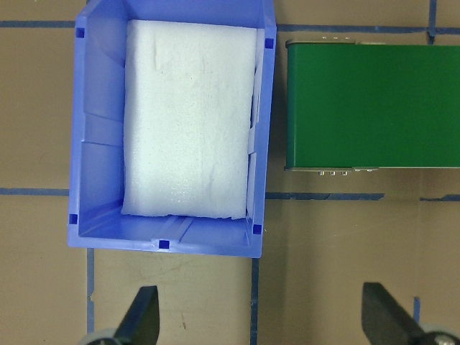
[request] What lateral offset do the fingertips have to make up to be aligned with the blue bin at [98, 226] in mm? Number only. Use signs: + is right.
[reply] -168
[request] What planar move lines the claw up with the white foam at [190, 71], no forward motion in mm? Number only. Count right and down as positive.
[reply] [-69, -160]
[request] From the tips of the fingers, how far forward along the approach axis is the blue bin at [98, 226] in mm? Number only.
[reply] 219
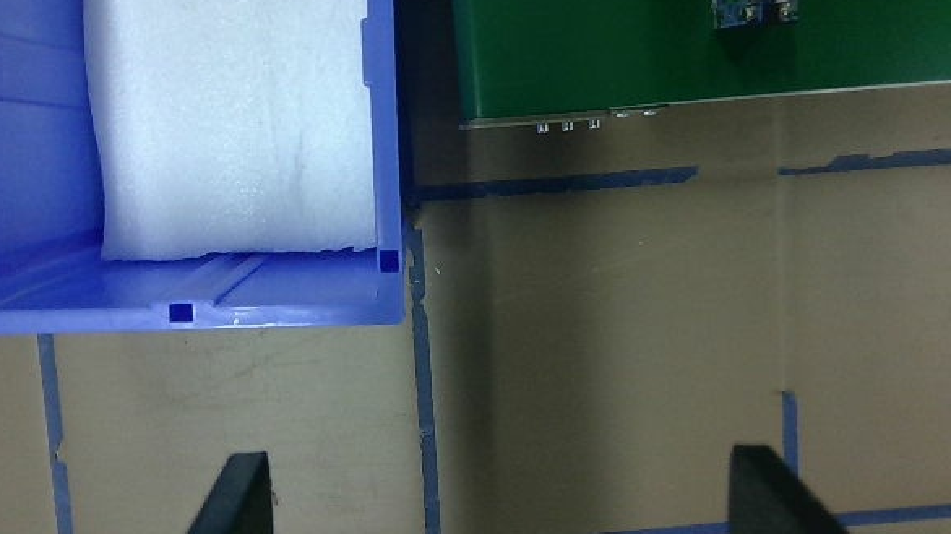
[request] What lateral offset do the fingertips have to make up to be aligned with the blue bin at [33, 273] in mm? Number only. Positive means right.
[reply] -218
[request] From the tips of the fingers, how far forward along the approach axis is the blue bin at [33, 273] in mm? Number only.
[reply] 220
